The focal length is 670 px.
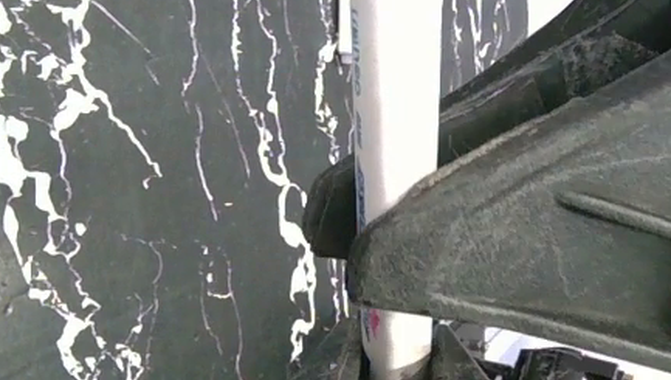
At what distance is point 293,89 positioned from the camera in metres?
0.365

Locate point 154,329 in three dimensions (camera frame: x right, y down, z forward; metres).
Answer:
(-0.078, 0.061, 0.297)

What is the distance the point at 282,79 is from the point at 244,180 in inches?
2.30

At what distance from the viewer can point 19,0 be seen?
0.243m

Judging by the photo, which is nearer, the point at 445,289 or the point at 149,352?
the point at 445,289

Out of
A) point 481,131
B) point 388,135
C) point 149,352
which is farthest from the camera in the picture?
point 149,352

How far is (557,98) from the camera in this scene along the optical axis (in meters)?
0.121

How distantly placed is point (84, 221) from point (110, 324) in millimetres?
44

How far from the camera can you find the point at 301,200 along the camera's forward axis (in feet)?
1.234

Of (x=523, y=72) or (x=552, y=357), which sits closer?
(x=523, y=72)

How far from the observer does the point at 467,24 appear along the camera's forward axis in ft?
1.749

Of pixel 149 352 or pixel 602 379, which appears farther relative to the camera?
pixel 602 379

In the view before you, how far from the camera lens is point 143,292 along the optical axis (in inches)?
11.44

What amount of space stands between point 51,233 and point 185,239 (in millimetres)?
65

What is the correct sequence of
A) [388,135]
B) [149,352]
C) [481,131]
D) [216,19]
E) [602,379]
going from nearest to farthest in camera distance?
[388,135] < [481,131] < [149,352] < [216,19] < [602,379]

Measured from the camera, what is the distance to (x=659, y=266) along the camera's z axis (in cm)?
11.5

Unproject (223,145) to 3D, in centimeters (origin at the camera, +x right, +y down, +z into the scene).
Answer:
(-5.1, -2.0, 32.5)

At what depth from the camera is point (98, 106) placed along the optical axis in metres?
0.269

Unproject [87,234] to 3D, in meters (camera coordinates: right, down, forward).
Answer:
(-0.095, 0.018, 0.268)

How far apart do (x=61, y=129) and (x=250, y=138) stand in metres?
0.101

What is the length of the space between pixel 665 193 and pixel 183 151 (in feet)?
0.759

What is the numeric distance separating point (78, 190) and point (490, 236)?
20.1cm

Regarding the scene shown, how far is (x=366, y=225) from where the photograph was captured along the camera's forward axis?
102 mm
